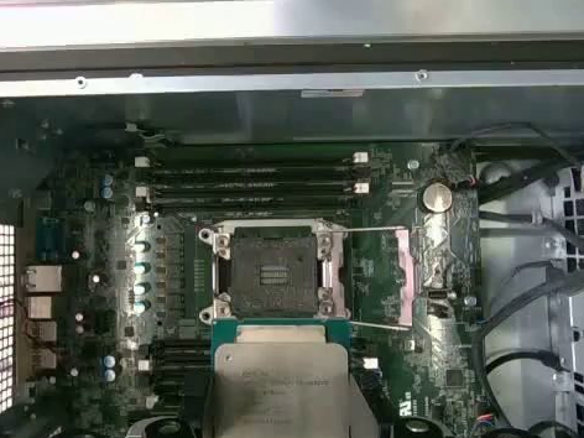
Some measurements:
Operator: camera to the bare square socket at pixel <272, 274> distance pls
Use millimeters. Answer in JSON.
Robot: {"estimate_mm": 338}
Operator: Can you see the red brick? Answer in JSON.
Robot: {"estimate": false}
